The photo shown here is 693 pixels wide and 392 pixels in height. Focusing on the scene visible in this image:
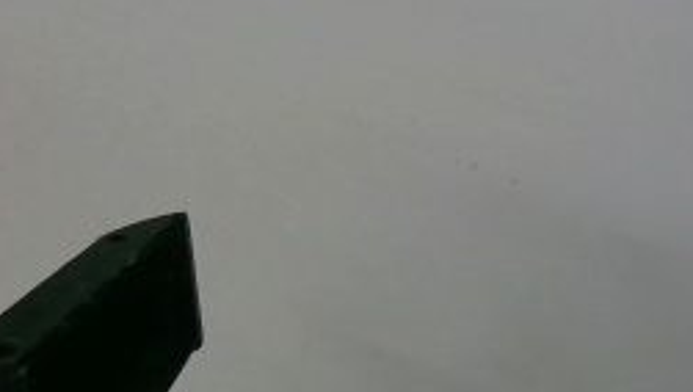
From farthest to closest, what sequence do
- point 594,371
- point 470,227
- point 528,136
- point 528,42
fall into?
point 528,42 → point 528,136 → point 470,227 → point 594,371

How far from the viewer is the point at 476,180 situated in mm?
190

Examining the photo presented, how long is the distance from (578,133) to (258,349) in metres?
0.12

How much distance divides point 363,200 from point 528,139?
0.06 m

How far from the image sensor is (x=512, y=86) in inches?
8.66

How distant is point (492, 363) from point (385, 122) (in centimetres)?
9.8

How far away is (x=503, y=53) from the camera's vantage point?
0.23 meters

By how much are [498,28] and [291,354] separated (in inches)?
6.39

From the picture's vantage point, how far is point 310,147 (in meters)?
0.21

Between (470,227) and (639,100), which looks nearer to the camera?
(470,227)

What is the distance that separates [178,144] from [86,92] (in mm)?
54

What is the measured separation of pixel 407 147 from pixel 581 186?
59mm

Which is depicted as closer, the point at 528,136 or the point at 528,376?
the point at 528,376

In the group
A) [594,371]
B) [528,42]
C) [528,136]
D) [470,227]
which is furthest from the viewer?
[528,42]

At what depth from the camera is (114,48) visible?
265 millimetres

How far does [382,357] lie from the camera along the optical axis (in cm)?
15.3

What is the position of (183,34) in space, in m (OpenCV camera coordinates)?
(-0.069, -0.069, 0.267)

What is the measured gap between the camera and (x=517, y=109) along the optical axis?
0.21 meters

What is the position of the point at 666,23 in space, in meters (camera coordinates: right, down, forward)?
(0.135, -0.073, 0.237)

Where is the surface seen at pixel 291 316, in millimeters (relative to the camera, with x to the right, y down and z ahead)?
(-14, 32, 165)

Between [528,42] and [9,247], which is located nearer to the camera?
[9,247]

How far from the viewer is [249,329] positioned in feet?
0.54

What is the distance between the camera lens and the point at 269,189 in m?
0.20
